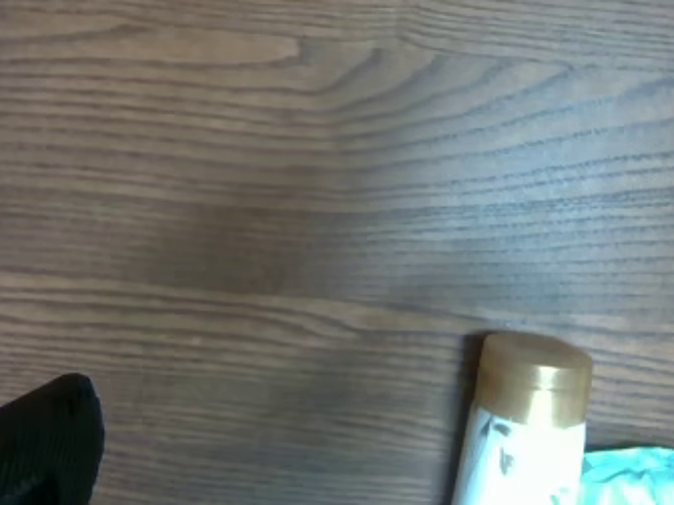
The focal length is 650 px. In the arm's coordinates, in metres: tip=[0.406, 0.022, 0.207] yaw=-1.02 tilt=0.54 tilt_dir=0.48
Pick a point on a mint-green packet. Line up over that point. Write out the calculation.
Mint-green packet: at (656, 491)
Spot straight below the gripper: (410, 293)
Gap right in the image ≈ 0.109 m
Gap up in the image ≈ -0.083 m
Image right, in the arm's axes = (cos(yaw), sin(yaw)) = (cos(-1.02), sin(-1.02)) = (0.523, -0.852)
Image up, in the arm's axes = (-sin(yaw), cos(yaw)) = (0.852, 0.523)
Move = gap right × image right + gap up × image up = 0.109 × (0.523, -0.852) + (-0.083) × (0.852, 0.523) = (-0.014, -0.136) m
New position = tip + move = (0.406, 0.022) + (-0.014, -0.136) = (0.392, -0.114) m
Length of the move = √((-0.014)² + (-0.136)²) = 0.137 m
Lined up before moving (within 0.02 m)? 0.137 ≥ 0.02, so no
